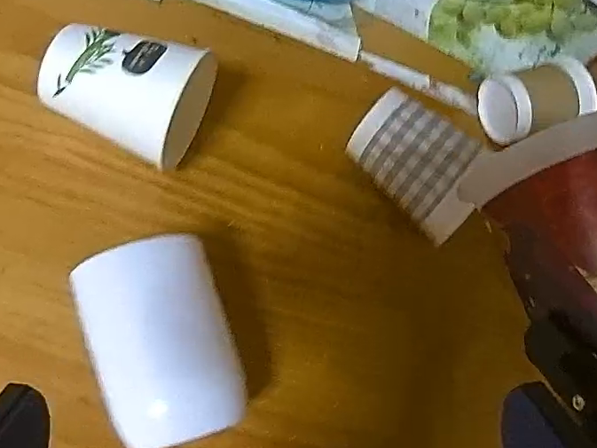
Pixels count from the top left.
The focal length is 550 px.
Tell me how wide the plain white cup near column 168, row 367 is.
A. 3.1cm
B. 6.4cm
B
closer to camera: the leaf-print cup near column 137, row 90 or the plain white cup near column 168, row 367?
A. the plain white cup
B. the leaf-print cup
A
